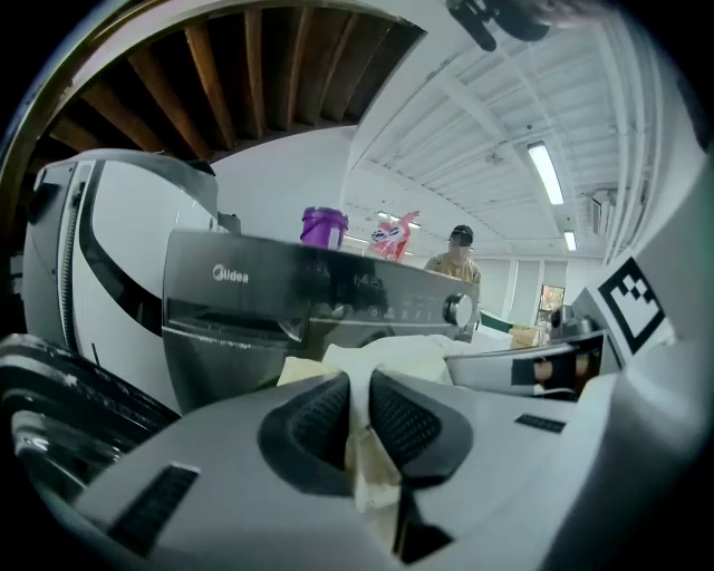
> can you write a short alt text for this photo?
a fisheye view from a gripper facing a dark midea appliance, with a person in a cap standing in the background.
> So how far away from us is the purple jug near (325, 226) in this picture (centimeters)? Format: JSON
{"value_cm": 50.4}
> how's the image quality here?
a bit soft, with strong fisheye distortion and dark corners
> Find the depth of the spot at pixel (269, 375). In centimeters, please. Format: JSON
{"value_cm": 18.2}
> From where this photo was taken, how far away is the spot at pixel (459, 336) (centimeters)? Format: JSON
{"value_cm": 31.8}
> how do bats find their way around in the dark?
most bats use echolocation, making high-pitched calls and listening for the echoes.
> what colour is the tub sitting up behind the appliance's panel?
purple
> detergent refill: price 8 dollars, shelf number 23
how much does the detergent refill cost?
8 dollars
